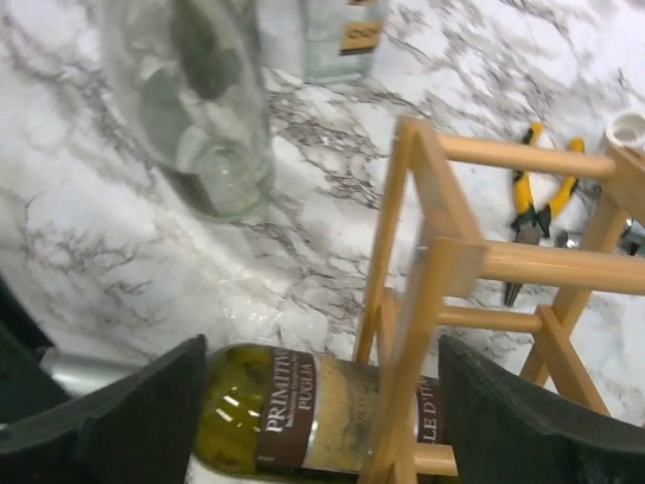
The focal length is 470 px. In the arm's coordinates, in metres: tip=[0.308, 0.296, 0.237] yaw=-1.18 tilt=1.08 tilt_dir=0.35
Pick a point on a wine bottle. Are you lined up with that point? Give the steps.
Wine bottle: pixel (287, 414)
Where the gripper would land if lowered straight down: (316, 365)
Offset right in the picture ≈ -0.015 m
Offset up in the picture ≈ -0.025 m
Picture right, in the arm's axes = (cos(yaw), sin(yaw)) = (cos(-1.18), sin(-1.18)) = (0.381, -0.925)
Picture up, in the arm's axes = (-sin(yaw), cos(yaw)) = (0.925, 0.381)
Move = offset right * picture right + offset up * picture up = -0.015 * (0.381, -0.925) + (-0.025) * (0.925, 0.381) = (-0.029, 0.004) m
Target = tip + move = (0.308, 0.296) + (-0.029, 0.004) = (0.279, 0.300) m
Distance to move = sqrt((-0.029)^2 + 0.004^2) = 0.029 m
Lined up (within 0.02 m)? 0.029 >= 0.02, so no
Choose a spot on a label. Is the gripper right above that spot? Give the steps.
Label: pixel (362, 36)
Where the gripper would land if lowered straight down: (316, 365)
Offset right in the picture ≈ 0.034 m
Offset up in the picture ≈ 0.246 m
Picture right, in the arm's axes = (cos(yaw), sin(yaw)) = (cos(-1.18), sin(-1.18)) = (0.381, -0.925)
Picture up, in the arm's axes = (-sin(yaw), cos(yaw)) = (0.925, 0.381)
Move = offset right * picture right + offset up * picture up = 0.034 * (0.381, -0.925) + 0.246 * (0.925, 0.381) = (0.241, 0.062) m
Target = tip + move = (0.308, 0.296) + (0.241, 0.062) = (0.549, 0.358) m
Distance to move = sqrt(0.241^2 + 0.062^2) = 0.249 m
Lined up (within 0.02 m)? 0.249 >= 0.02, so no
